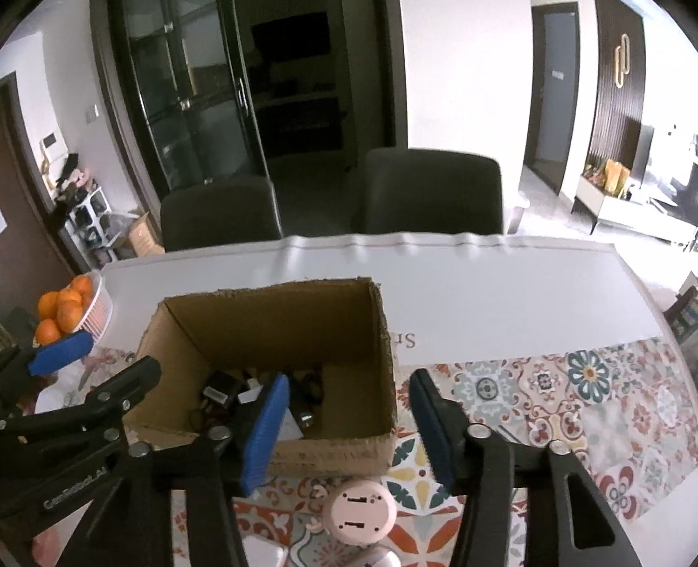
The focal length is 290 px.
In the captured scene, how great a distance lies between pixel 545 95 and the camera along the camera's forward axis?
7.249ft

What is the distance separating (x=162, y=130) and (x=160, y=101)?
185 millimetres

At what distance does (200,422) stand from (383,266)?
38.0 cm

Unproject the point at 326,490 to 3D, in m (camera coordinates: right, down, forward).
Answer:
(-0.024, 0.218, 0.247)

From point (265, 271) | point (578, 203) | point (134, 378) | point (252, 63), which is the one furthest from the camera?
point (252, 63)

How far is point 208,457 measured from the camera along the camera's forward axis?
2.41 inches

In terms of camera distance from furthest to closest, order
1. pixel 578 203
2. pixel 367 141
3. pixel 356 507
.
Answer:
pixel 578 203 > pixel 367 141 > pixel 356 507

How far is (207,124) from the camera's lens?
123.4 centimetres

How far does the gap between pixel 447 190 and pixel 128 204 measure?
1848 mm

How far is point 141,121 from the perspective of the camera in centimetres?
113.6

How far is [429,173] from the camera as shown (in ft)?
2.18

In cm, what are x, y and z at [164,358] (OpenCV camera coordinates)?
(-19.8, 7.8, 25.5)

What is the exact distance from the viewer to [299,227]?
6.329ft

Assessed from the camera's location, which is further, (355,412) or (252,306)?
(355,412)

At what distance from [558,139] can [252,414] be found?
140.93 inches

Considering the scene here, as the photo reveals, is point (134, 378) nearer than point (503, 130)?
Yes

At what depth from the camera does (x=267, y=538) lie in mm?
205

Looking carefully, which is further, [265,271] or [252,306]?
[265,271]

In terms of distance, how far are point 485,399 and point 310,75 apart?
313.3cm

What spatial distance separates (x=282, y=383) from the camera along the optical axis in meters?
0.11

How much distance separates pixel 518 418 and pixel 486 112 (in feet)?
4.24

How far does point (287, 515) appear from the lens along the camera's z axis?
0.23m

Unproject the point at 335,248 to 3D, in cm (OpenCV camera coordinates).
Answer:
(-2.6, -6.8, 55.7)
